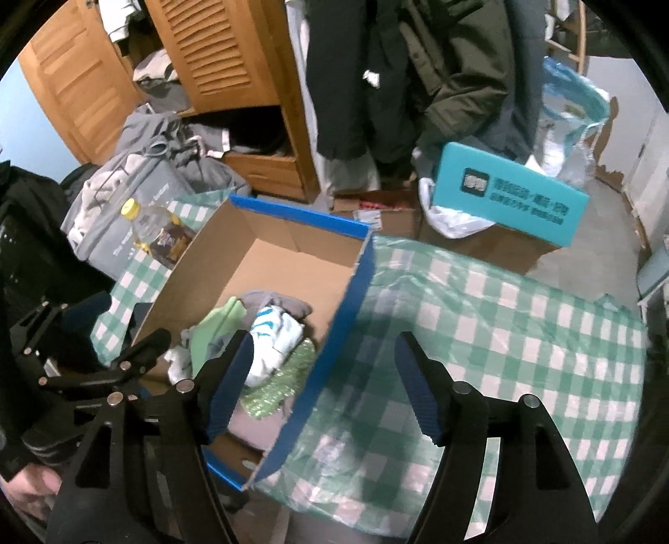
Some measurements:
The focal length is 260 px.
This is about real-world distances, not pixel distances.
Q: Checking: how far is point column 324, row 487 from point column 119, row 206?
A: ~26.5in
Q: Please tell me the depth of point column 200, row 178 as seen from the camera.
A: ~32.2in
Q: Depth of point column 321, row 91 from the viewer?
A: ~17.6in
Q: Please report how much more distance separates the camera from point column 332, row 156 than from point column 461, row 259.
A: ~7.9in
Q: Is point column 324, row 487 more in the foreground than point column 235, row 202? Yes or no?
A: yes
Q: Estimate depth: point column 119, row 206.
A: ~17.9in
